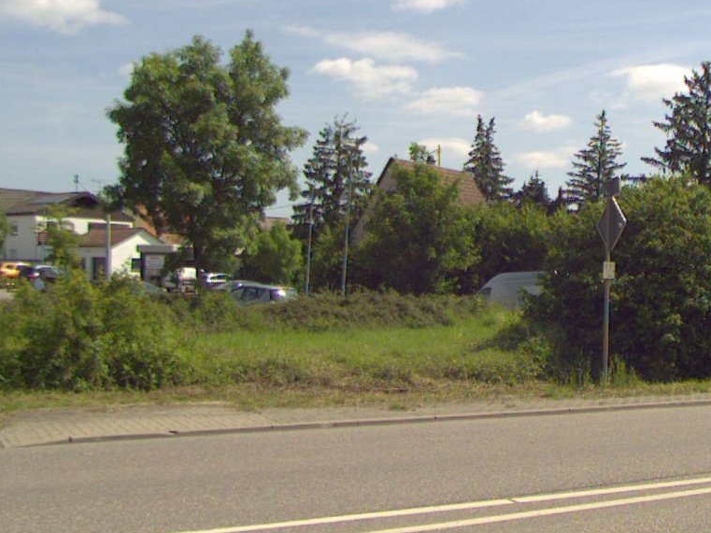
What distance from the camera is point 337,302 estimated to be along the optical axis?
28.0m

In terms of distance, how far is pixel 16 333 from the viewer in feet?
48.1

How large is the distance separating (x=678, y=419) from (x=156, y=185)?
1894 cm

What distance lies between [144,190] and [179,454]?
1880 centimetres

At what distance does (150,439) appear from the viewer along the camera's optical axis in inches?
350

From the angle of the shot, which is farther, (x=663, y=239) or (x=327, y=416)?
(x=663, y=239)

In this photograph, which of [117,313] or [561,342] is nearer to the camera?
[117,313]

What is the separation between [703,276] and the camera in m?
19.5

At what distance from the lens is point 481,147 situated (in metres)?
71.5

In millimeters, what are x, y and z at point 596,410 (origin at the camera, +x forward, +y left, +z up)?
(11164, -3014, -1727)

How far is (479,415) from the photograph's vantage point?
10.6 metres

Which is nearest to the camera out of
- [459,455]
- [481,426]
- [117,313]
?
[459,455]

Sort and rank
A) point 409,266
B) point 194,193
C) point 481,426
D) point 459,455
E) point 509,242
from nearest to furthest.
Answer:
point 459,455 → point 481,426 → point 194,193 → point 409,266 → point 509,242

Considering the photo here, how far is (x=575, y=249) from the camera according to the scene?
21.3m

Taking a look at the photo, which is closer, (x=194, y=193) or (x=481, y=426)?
(x=481, y=426)

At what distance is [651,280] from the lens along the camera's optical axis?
19.5 m

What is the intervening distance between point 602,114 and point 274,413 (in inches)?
2558

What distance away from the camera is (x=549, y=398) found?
11.9 m

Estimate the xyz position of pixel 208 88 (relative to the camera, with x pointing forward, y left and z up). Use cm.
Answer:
(2571, 390, 462)

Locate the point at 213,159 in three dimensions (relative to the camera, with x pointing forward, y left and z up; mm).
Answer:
(25923, 3805, 2820)

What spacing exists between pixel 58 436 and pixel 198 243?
61.5 ft

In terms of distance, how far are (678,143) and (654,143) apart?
4159 mm

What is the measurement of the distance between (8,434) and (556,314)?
1519 centimetres
